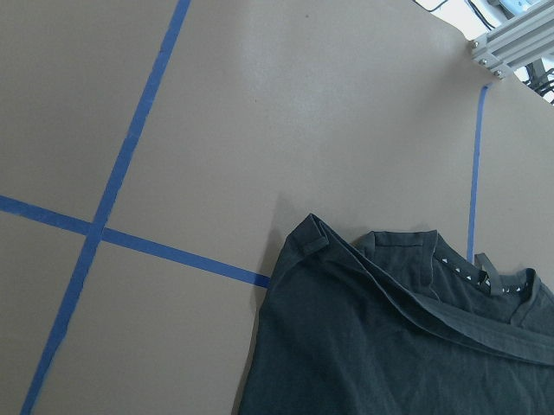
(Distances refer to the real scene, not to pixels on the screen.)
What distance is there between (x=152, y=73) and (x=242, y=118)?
8.5 cm

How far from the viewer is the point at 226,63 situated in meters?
0.37

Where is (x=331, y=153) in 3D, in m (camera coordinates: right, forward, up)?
(0.055, 0.412, 0.058)

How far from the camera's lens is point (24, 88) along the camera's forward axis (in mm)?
292

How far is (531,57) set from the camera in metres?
0.53

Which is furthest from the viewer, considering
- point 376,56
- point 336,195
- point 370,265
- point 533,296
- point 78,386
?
point 533,296

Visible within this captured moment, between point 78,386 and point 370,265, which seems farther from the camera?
point 370,265

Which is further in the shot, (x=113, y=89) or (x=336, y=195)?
(x=336, y=195)

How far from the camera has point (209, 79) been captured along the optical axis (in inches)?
14.30

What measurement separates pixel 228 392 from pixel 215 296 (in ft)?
0.25

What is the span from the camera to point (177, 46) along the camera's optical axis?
1.164 ft

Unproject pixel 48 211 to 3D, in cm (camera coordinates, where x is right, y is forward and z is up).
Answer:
(-16.2, 28.5, -0.1)

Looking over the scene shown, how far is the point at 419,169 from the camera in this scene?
468mm

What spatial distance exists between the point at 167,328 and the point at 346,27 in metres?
0.37

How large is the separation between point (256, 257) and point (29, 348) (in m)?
0.18

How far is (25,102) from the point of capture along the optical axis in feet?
0.95

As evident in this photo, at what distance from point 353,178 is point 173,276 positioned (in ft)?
0.69

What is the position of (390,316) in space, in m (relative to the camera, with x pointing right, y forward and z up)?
(0.113, 0.401, -0.107)

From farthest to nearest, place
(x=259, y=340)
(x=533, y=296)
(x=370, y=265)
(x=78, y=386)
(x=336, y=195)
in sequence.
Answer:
(x=533, y=296) > (x=336, y=195) > (x=370, y=265) > (x=259, y=340) > (x=78, y=386)

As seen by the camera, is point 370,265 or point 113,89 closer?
point 113,89

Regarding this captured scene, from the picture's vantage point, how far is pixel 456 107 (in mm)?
519

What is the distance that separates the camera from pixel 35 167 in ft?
0.94

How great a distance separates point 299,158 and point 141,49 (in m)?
0.17
